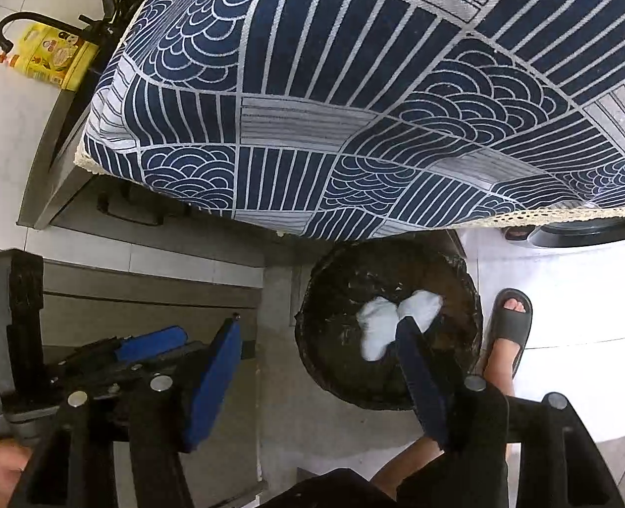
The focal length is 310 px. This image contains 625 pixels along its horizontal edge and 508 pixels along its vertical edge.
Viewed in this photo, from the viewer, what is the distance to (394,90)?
121mm

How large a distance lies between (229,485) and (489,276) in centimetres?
120.6

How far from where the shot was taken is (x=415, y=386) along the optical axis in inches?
3.36

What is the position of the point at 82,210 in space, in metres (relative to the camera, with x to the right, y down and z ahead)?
(-0.369, -0.067, 0.383)

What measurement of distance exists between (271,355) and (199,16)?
1.102 metres

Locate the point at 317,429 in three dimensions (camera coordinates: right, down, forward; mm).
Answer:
(15, 615, 943)

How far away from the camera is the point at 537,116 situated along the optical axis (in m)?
0.111

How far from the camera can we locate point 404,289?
46.6cm

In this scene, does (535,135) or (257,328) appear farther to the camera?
(257,328)

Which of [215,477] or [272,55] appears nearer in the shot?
[272,55]

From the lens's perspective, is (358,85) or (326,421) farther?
(326,421)

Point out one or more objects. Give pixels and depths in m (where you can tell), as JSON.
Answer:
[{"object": "grey slipper", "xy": [508, 327], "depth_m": 0.673}, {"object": "yellow package", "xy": [52, 58]}]

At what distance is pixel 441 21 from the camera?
75mm

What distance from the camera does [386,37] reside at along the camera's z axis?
8.9cm

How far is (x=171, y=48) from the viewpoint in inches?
4.37

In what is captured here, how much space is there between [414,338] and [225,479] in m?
1.233

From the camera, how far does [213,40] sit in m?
0.099

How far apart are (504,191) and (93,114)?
358 mm
